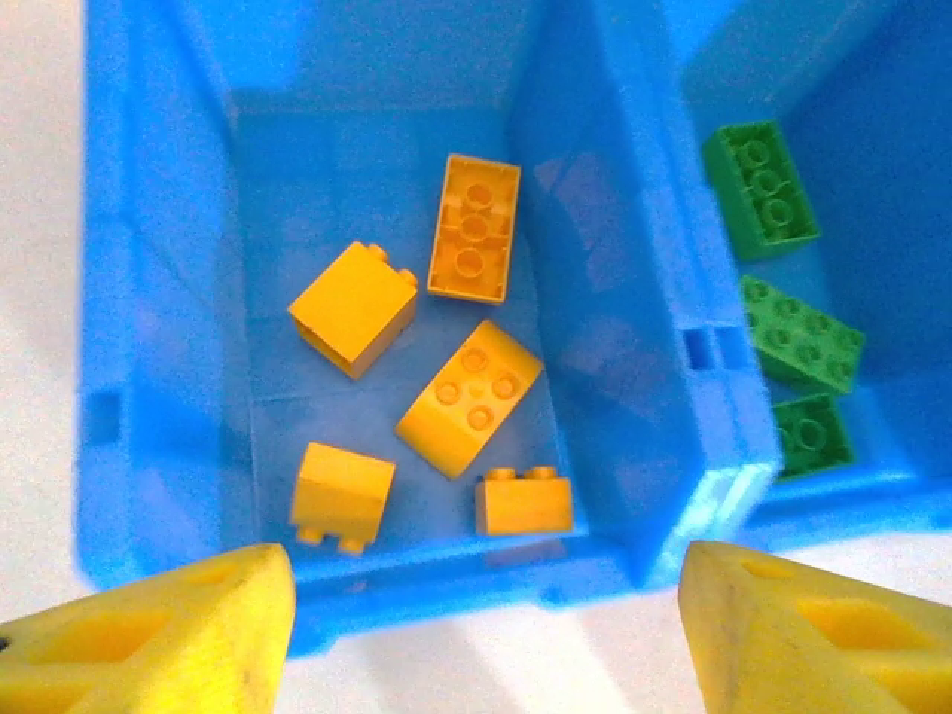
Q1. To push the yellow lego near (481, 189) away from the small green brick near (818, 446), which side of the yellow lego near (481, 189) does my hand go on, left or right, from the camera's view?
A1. right

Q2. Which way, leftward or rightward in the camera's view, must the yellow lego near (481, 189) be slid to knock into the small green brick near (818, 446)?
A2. rightward

